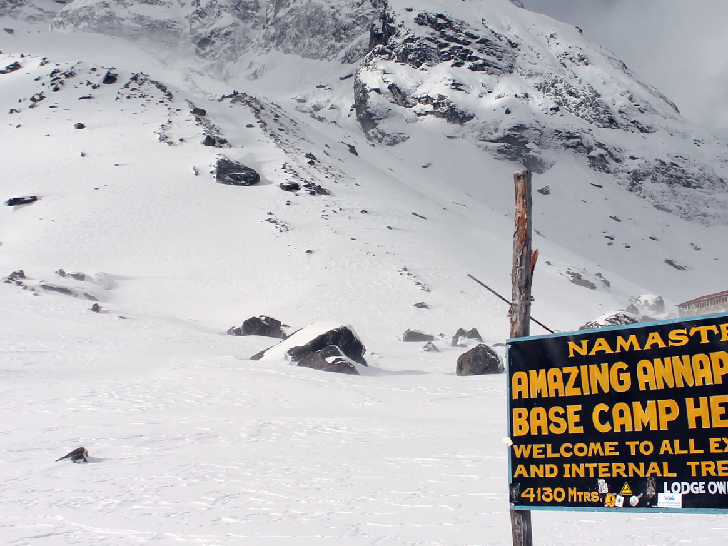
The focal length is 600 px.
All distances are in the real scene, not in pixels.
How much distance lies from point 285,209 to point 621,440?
44890 mm

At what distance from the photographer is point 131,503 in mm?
7036

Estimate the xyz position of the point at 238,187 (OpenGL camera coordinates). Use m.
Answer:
(-10.82, 7.39, -51.39)

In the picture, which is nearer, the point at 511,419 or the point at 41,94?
the point at 511,419

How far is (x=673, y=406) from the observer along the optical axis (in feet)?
13.3

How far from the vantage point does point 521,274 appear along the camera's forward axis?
495 cm

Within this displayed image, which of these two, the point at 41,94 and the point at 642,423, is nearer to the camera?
the point at 642,423

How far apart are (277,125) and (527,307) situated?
6758 centimetres

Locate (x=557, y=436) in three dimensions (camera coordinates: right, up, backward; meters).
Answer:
(1.42, -1.20, -4.43)

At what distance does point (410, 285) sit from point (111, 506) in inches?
1197

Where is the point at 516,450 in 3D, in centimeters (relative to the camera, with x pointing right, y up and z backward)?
(117, -136, -460)

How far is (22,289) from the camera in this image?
91.3 feet

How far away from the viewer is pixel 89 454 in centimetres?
931

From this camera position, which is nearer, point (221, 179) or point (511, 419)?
point (511, 419)

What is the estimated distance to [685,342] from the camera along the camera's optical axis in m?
4.09

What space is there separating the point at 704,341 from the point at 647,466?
923 mm

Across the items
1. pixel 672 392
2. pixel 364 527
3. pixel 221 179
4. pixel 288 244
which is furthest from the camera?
pixel 221 179

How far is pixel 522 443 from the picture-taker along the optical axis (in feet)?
15.0

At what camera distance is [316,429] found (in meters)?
11.6

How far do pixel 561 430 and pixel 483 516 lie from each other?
2.58m

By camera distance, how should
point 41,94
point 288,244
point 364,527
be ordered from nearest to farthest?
point 364,527 < point 288,244 < point 41,94

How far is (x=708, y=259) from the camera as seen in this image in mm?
68839

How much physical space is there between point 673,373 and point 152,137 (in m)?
60.7
